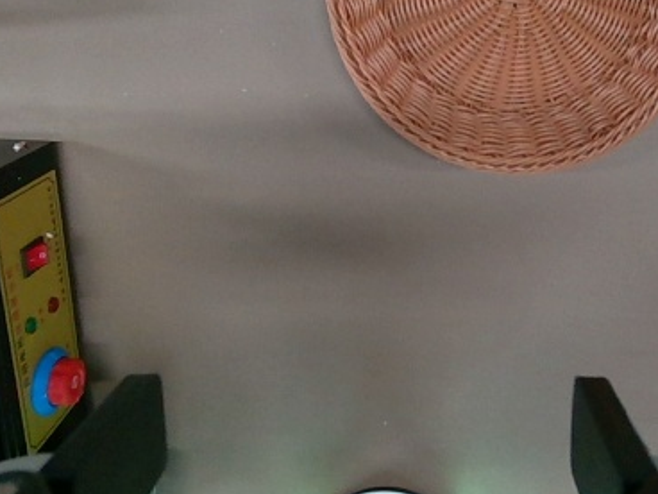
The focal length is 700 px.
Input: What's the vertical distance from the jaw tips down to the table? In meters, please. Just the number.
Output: 0.447
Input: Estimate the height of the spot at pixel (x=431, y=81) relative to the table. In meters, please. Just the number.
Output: 0.016
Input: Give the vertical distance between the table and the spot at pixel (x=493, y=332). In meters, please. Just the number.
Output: 0.000
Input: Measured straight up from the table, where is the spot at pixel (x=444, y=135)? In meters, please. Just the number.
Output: 0.042
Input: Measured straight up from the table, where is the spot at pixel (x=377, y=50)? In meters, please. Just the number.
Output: 0.029
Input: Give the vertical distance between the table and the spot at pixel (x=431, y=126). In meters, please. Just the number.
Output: 0.040
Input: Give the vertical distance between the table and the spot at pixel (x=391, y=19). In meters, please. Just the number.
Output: 0.016
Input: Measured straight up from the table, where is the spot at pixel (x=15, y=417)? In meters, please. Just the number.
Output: 0.124
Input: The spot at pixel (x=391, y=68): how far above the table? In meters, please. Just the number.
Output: 0.028
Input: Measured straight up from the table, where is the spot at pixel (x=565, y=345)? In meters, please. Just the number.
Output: 0.000
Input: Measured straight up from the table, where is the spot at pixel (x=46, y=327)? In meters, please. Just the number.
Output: 0.067
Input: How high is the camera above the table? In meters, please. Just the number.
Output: 0.587
